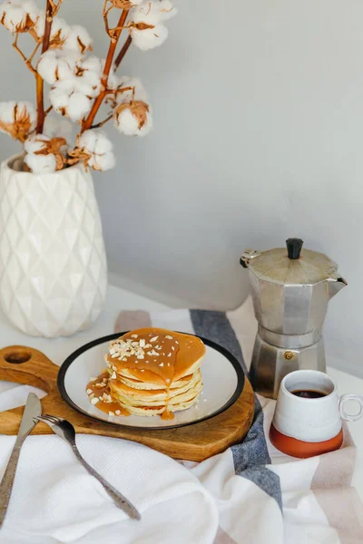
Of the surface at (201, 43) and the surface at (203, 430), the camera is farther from the surface at (201, 43).
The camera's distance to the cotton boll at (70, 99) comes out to 1.32 m.
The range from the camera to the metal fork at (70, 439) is 1.22 m.
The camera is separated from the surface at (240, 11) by 1.38 m.
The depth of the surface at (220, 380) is 1.33 m.
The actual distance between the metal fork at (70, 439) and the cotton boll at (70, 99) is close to 0.41 m.
